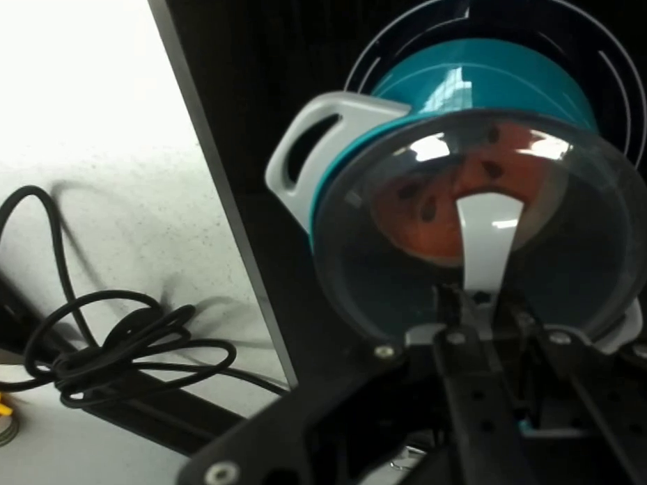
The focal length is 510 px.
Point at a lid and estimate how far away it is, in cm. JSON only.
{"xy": [489, 200], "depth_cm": 15.2}
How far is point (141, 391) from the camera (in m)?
0.406
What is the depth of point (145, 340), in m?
0.318
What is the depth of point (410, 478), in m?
0.087
